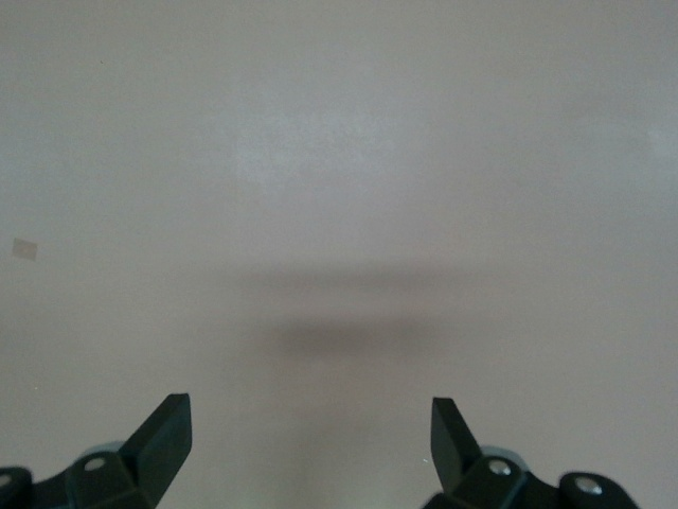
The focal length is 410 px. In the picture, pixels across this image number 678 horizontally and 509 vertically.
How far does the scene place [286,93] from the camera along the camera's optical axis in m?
0.517

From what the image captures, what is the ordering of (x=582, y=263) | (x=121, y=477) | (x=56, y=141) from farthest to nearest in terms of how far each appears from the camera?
1. (x=582, y=263)
2. (x=56, y=141)
3. (x=121, y=477)

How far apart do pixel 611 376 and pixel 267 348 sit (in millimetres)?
493

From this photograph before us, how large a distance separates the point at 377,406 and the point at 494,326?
199mm

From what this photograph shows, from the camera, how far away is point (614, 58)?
52.5cm

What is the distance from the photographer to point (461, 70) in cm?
52.1

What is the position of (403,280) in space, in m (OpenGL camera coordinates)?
(0.083, -0.033, -0.555)

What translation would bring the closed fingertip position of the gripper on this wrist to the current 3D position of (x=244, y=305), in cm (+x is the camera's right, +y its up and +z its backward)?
(-12.0, -0.7, -38.9)

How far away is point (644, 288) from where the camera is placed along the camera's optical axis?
56.9 cm

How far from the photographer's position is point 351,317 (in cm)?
55.9

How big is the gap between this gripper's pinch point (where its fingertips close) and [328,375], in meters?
0.420

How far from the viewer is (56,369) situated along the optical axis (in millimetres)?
557

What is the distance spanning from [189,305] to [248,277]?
9.0 centimetres

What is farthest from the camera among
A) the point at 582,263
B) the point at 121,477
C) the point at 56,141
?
the point at 582,263

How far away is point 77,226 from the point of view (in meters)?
0.532

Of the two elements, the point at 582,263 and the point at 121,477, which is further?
the point at 582,263

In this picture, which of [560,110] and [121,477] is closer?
[121,477]

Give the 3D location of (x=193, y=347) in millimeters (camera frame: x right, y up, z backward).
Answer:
(-203, -124, -559)

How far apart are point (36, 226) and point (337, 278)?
1.310ft

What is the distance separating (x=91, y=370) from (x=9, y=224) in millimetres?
220

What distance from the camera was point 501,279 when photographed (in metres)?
0.560

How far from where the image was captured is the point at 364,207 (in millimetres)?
540

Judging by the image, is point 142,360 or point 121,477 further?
point 142,360

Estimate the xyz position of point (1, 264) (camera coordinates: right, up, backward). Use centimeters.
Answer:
(-44.8, -1.1, -53.5)

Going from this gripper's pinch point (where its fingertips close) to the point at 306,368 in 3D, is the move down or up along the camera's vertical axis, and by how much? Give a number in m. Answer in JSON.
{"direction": "down", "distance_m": 0.096}

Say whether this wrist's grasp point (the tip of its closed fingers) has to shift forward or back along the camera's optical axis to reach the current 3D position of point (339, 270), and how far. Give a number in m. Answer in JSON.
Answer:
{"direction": "forward", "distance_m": 0.386}

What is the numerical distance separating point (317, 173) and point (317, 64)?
136mm
